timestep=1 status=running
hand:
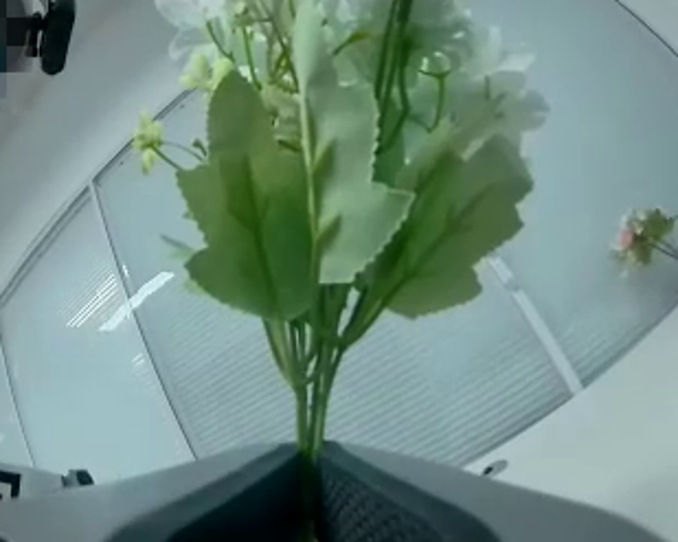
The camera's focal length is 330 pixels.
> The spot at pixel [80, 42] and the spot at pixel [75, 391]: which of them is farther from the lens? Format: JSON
{"estimate": "spot at pixel [80, 42]"}
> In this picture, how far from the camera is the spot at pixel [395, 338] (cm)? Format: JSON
{"estimate_cm": 87.7}
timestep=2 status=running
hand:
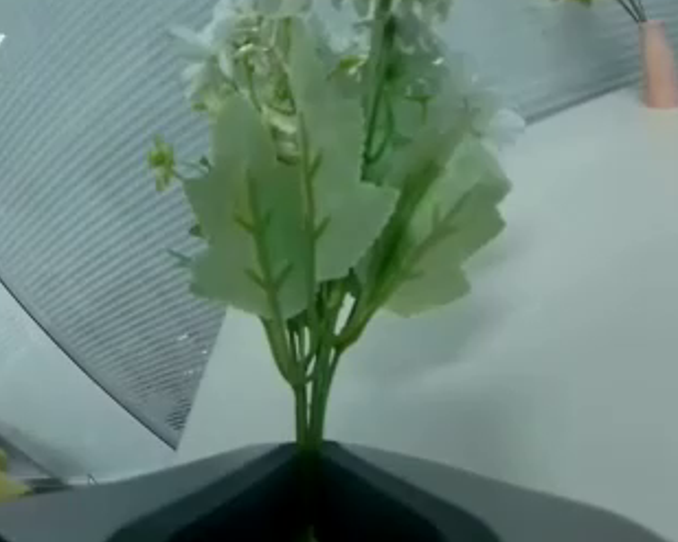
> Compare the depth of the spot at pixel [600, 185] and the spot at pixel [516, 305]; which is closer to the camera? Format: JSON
{"estimate": "spot at pixel [516, 305]"}
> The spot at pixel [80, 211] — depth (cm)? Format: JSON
{"estimate_cm": 58.4}
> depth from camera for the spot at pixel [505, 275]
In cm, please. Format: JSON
{"estimate_cm": 28.0}
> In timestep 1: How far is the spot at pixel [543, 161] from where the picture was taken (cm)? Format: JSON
{"estimate_cm": 85.6}
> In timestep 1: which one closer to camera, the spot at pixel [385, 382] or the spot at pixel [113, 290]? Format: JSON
{"estimate": "spot at pixel [385, 382]"}
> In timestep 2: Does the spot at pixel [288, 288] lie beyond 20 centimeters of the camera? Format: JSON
{"estimate": false}
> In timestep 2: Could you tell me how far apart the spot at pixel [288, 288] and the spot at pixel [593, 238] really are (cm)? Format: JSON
{"estimate_cm": 29.9}
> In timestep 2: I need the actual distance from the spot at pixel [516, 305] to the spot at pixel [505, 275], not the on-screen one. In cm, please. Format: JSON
{"estimate_cm": 4.0}
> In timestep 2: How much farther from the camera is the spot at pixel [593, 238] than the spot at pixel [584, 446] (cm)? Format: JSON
{"estimate_cm": 11.9}
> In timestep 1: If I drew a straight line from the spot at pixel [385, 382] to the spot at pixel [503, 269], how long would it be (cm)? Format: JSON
{"estimate_cm": 43.1}
